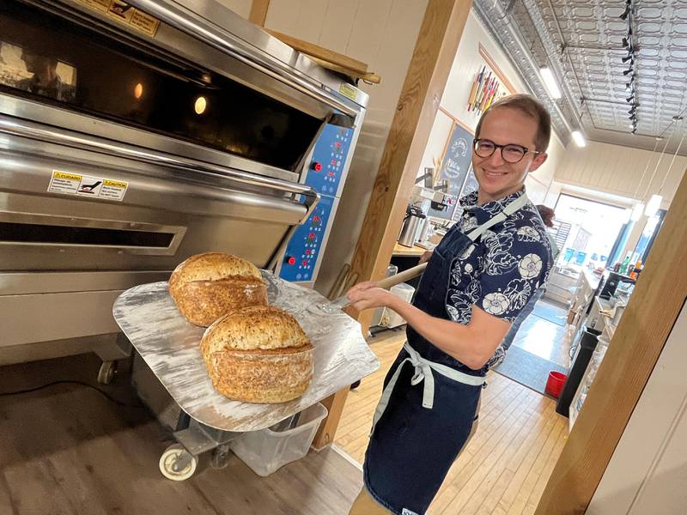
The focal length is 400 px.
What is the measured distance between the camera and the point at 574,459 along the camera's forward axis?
4.42 feet

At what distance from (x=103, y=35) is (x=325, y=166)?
99 cm

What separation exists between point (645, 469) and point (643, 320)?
46cm

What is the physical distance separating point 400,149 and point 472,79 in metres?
3.78

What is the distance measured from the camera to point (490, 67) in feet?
17.3

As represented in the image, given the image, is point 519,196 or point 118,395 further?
point 118,395

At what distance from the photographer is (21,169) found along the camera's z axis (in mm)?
936

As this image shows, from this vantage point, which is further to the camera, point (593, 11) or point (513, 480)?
point (593, 11)

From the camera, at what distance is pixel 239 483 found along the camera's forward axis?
1783 millimetres

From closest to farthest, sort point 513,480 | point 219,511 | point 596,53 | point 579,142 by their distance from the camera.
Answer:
point 219,511 < point 513,480 < point 596,53 < point 579,142

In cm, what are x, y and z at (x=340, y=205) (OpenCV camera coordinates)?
(-2, -29, 226)

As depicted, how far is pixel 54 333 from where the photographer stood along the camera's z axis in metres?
1.29

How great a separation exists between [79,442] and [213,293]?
1.08m

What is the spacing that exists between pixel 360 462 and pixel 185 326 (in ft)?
4.84

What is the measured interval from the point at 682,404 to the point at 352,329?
1.02 metres

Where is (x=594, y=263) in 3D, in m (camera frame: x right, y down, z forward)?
(6.58, 0.15, 10.46)

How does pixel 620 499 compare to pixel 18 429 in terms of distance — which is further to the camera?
pixel 18 429

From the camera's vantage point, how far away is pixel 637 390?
1.25m

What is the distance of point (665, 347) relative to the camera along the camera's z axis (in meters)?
1.21

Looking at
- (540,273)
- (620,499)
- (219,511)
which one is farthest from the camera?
(219,511)

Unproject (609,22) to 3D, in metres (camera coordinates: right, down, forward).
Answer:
(3.11, -2.75, 4.67)

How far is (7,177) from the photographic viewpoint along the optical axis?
924 millimetres

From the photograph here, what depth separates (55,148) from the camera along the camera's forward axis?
3.19 ft
